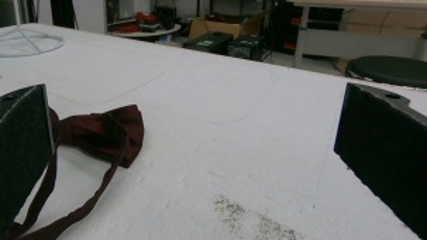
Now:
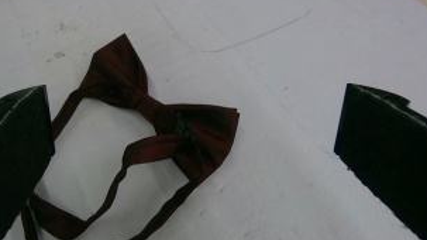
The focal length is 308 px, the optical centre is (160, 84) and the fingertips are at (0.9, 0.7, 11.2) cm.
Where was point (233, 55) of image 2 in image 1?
[121, 99]
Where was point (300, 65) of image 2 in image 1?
[172, 93]
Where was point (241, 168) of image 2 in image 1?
[159, 148]
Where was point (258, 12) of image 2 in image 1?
[129, 79]
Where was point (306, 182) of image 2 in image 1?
[210, 139]
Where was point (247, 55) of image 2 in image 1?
[132, 97]
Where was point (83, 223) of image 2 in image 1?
[24, 222]
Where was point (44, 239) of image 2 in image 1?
out of view
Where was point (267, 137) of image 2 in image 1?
[169, 128]
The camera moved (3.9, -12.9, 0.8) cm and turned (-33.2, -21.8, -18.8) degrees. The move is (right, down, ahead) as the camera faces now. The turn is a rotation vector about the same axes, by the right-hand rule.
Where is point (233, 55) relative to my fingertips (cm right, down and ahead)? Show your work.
In image 1: (121, 99)
Lens distortion: small
Without the rotation = (121, 99) rotated by (33.2, 21.8, 18.8) degrees = (276, -93)
Shift in y = -93 − 55 = -148 px
Pixels from centre = -93 − 84 = -177 px
Depth = (focal length × move down − pixels from centre × move ahead) ÷ shift = (308 × (-12.9) − (-177) × 0.8) ÷ (-148) = (-3973.2 − (-141.6)) ÷ (-148) = -3831.6 ÷ (-148) = 25.9 cm
Right of the camera = (x − centre x) × depth ÷ focal length = (233 − 160) × 25.9 ÷ 308 = 6.1 cm
Down from the camera = (y − centre y) × depth ÷ focal length = (55 − 84) × 25.9 ÷ 308 = -2.4 cm
From the fingertips = (right, down, depth) − fingertips = (6.1, -2.4, 25.9) − (0.9, 0.7, 11.2) = (5.2, -3.1, 14.7) cm
Between the fingers? no
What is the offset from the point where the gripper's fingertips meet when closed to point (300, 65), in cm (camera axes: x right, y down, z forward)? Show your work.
In image 1: (172, 93)
Lens distortion: small
Without the rotation = (172, 93) rotated by (33.2, 21.8, 18.8) degrees = (343, -85)
Shift in y = -85 − 65 = -150 px
Pixels from centre = -85 − 84 = -169 px
Depth = (focal length × move down − pixels from centre × move ahead) ÷ shift = (308 × (-12.9) − (-169) × 0.8) ÷ (-150) = (-3973.2 − (-135.2)) ÷ (-150) = -3838 ÷ (-150) = 25.6 cm
Right of the camera ≈ 11.8 cm
Down from the camera ≈ -1.5 cm
From the fingertips = (right, down, depth) − fingertips = (11.8, -1.5, 25.6) − (0.9, 0.7, 11.2) = (10.9, -2.2, 14.4) cm
Between the fingers? no
